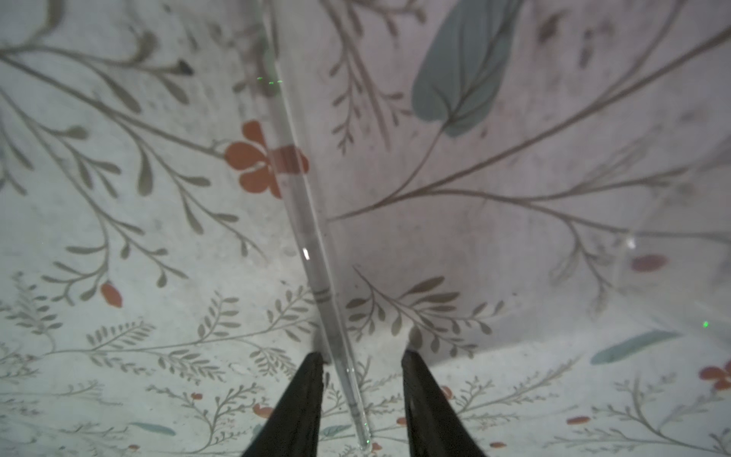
Operator: Which one's further back, the point at <608, 283> or the point at <107, 370>?
Robot: The point at <107, 370>.
Operator: distance from camera to the point at <583, 118>? A rough figure will do.
Robot: Approximately 5 centimetres.
Operator: What's the distance from my viewpoint to the point at <99, 384>? A rough figure will do.
Robot: Approximately 12 centimetres.
Operator: Compute the depth of the point at <308, 233> in camera coordinates. A rough figure will do.
Robot: Approximately 7 centimetres.
